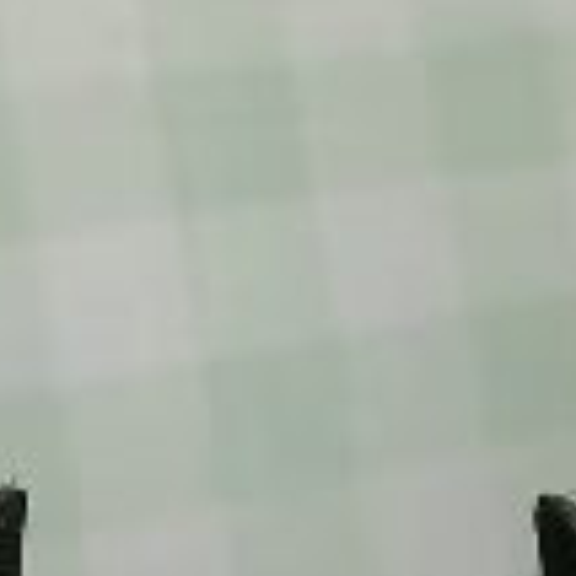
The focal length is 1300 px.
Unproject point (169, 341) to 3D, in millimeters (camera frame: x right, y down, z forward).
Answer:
(-31, 14, 344)

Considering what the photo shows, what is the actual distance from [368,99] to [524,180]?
0.169 ft

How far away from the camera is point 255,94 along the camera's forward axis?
356 millimetres

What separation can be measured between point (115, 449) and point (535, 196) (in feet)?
0.460

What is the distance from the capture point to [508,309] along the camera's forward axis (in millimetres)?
369

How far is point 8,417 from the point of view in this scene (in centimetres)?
33.2

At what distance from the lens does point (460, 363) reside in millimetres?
364

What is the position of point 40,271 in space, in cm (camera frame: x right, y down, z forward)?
(-6.4, -0.4, 33.7)

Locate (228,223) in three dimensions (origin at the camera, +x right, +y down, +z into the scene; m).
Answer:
(-0.016, -0.017, 0.350)

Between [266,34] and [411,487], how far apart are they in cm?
13.1

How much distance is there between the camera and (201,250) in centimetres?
34.8

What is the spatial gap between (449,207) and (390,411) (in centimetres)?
6.1

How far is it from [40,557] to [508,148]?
17.3 cm

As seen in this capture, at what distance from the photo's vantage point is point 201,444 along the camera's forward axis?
1.128ft

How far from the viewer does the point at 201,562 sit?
1.119 ft

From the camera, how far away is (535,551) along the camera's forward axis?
1.199 ft

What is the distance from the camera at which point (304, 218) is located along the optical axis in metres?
0.356

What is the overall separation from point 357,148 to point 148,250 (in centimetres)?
6.6
